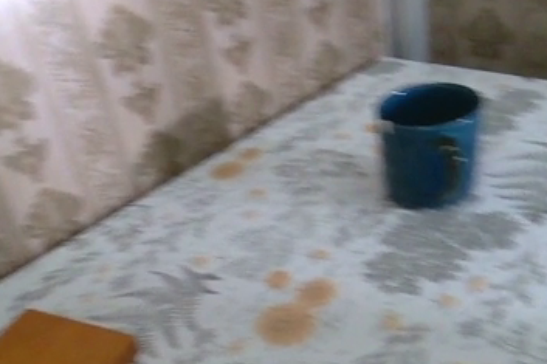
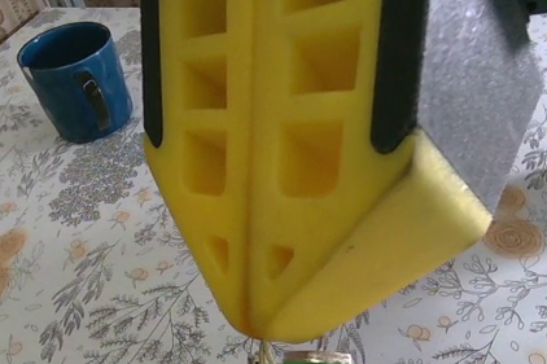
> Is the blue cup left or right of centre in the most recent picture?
left
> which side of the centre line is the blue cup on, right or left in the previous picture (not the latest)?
right
